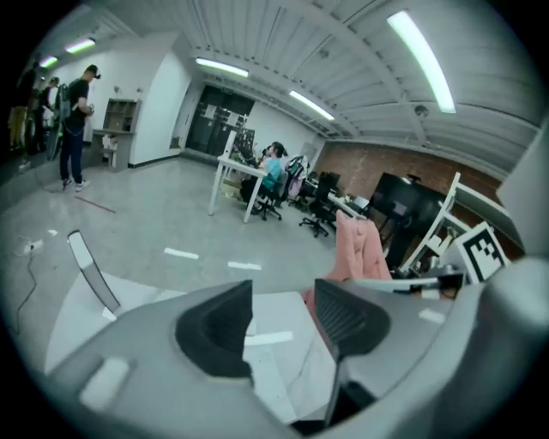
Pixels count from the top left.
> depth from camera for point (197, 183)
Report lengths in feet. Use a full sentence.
Point (197, 183) is at a depth of 7.5ft.
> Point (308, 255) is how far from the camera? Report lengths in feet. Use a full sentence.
Measured from the camera, point (308, 255) is 5.8ft away.
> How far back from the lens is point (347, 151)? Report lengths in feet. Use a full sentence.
The camera sees point (347, 151) at a depth of 11.5ft.
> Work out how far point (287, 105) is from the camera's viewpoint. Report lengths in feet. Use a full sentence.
The estimated depth of point (287, 105) from the camera is 10.9ft.
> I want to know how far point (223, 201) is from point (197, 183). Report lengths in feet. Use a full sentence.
The distance separating point (223, 201) and point (197, 183) is roughly 2.6ft.
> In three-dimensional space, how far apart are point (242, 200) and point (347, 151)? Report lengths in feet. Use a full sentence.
From point (242, 200) to point (347, 151) it is 11.4ft.
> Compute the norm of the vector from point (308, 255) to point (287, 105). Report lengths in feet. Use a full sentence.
The distance from point (308, 255) to point (287, 105) is 14.4ft.
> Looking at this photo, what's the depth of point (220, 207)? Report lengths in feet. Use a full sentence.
Point (220, 207) sits 6.3ft from the camera.
